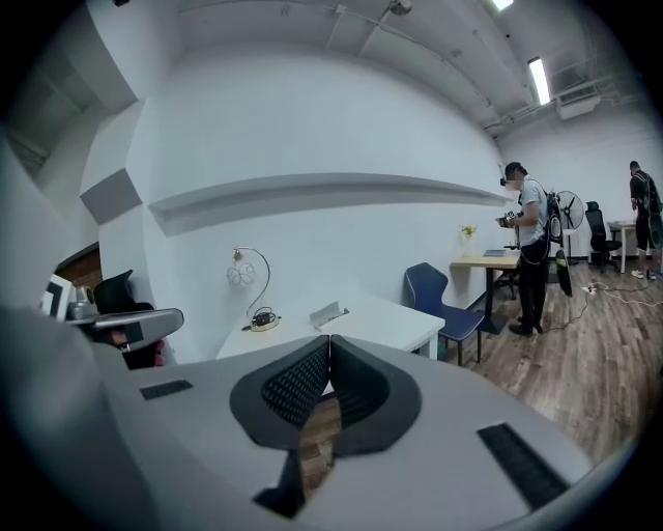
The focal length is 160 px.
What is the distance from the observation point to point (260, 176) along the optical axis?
0.646 m

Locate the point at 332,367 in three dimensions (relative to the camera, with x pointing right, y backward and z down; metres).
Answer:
(-0.001, -0.097, 0.073)

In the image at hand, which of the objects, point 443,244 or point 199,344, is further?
point 443,244

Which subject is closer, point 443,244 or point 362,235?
point 362,235

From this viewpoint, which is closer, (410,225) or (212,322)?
(212,322)

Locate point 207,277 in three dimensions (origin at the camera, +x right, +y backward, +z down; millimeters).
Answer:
(-665, -701, 78)

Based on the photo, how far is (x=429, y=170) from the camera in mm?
1060

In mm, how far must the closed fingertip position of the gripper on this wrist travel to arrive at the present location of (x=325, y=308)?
604

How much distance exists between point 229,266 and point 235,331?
1.112 ft

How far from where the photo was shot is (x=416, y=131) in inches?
41.06

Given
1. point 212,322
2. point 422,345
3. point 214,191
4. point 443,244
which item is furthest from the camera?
point 443,244

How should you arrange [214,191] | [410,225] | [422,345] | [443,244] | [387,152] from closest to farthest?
1. [422,345]
2. [214,191]
3. [387,152]
4. [410,225]
5. [443,244]

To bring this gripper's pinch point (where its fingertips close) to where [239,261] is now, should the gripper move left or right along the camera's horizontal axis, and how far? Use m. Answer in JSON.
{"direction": "left", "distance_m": 0.413}

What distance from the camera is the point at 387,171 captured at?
0.899 m

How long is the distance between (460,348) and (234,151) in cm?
175.9

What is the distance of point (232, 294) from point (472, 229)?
2.098m

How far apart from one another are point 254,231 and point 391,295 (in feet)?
3.239

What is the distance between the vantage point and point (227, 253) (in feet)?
2.421

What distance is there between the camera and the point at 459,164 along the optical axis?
1.282m

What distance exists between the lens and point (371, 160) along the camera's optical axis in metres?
0.854

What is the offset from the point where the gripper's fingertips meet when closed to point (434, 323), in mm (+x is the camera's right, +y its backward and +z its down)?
(352, -354, 152)

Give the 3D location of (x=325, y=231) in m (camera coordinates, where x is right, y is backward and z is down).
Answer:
(-0.044, -0.924, -0.185)

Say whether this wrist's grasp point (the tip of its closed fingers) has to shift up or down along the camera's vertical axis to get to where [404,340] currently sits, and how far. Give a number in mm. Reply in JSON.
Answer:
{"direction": "down", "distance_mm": 181}

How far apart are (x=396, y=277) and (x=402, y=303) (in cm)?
21.8

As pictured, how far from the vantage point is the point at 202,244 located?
2.260 ft

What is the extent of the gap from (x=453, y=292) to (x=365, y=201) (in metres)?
1.334

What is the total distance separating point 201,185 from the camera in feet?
1.814
